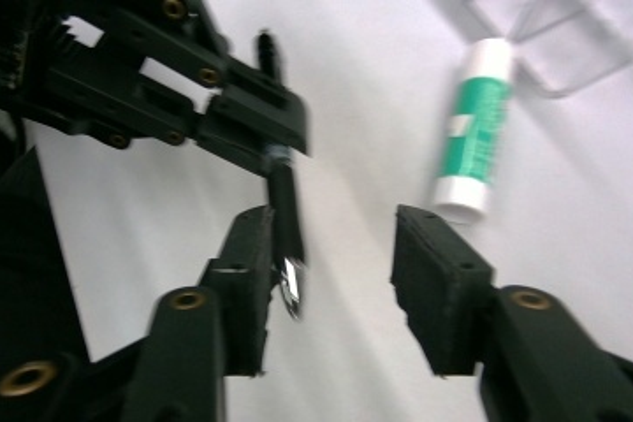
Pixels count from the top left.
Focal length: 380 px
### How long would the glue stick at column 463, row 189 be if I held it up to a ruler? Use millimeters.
Around 98 mm, longest side.

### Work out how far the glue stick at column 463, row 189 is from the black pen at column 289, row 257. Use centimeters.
My estimate is 9.7 cm.

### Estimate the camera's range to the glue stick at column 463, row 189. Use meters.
0.176 m.

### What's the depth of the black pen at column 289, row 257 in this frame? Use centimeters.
About 12.6 cm from the camera.

